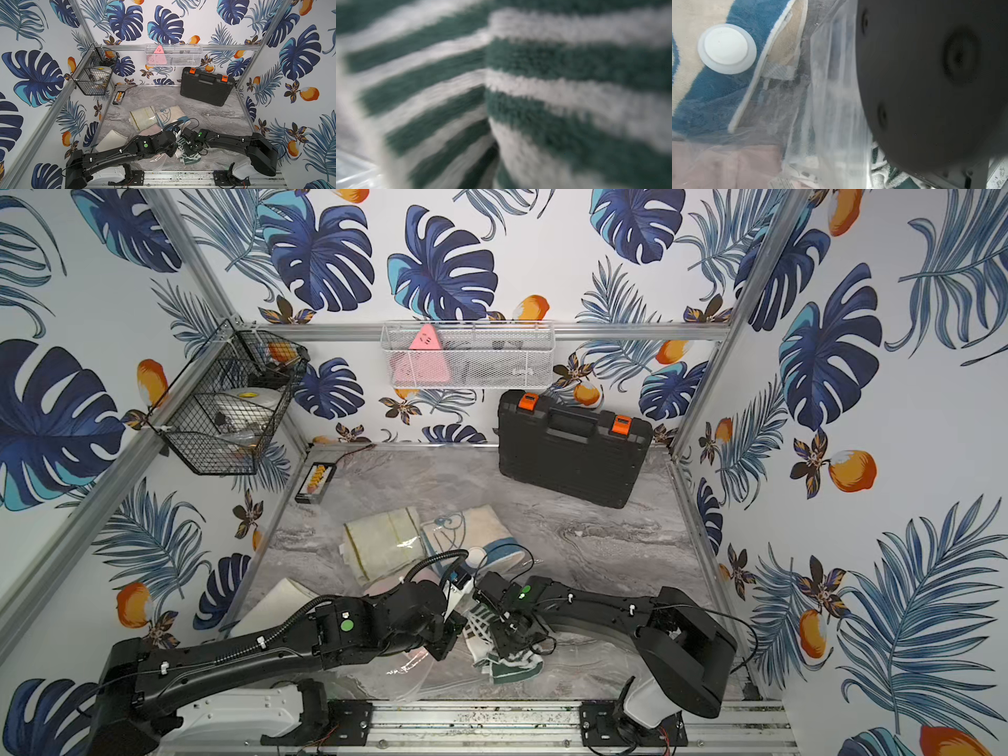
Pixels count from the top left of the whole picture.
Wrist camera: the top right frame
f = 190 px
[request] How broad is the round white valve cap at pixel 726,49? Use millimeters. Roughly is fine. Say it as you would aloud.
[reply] Sixty-nine millimetres
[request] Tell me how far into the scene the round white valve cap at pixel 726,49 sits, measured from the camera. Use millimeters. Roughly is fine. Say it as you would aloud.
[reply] Two hundred twenty-five millimetres
